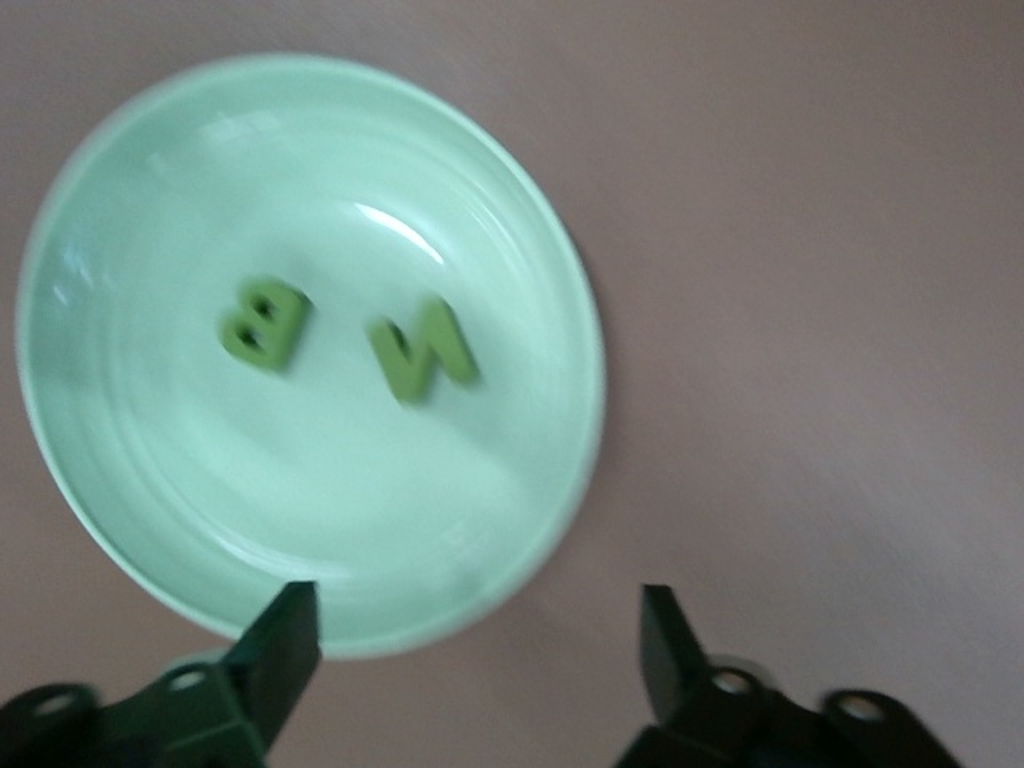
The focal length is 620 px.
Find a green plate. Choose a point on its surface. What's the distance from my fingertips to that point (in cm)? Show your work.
Where the fingertips would meet: at (478, 625), depth ~ 16.4 cm
Green plate: at (112, 528), depth ~ 22.5 cm
Forward = object depth - fingertip depth = 22.5 - 16.4 = 6.1 cm
Right of the fingertips ~ -13.8 cm
Down from the fingertips ~ -1.2 cm
Total distance = sqrt(forward**2 + right**2 + down**2) = sqrt(6.1**2 + (-13.8)**2 + (-1.2)**2) = 15.1 cm
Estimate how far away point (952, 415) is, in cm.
21.4
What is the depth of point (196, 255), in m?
0.221
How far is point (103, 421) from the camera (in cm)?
22.8
